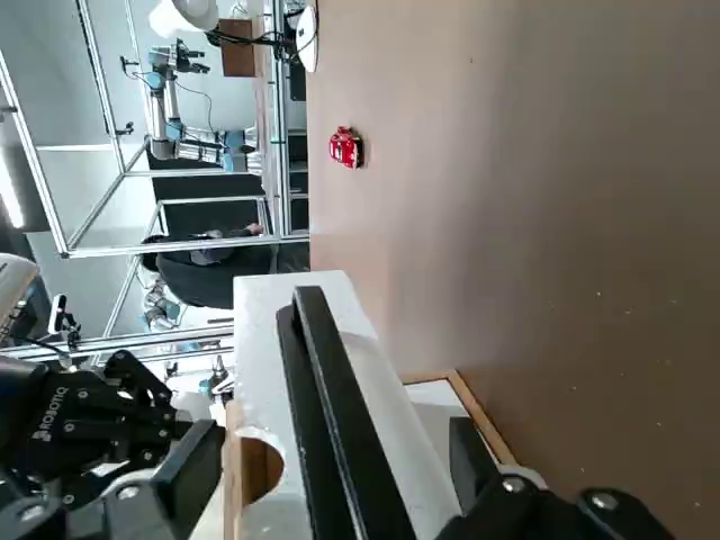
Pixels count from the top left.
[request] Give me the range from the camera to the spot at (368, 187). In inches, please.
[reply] 26 inches
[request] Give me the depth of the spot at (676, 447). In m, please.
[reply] 0.19 meters
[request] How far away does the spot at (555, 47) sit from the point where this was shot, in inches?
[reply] 10 inches
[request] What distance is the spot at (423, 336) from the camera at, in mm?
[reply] 483 millimeters
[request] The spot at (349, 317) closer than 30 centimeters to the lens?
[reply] yes
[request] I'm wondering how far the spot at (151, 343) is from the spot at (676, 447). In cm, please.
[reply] 153 centimeters
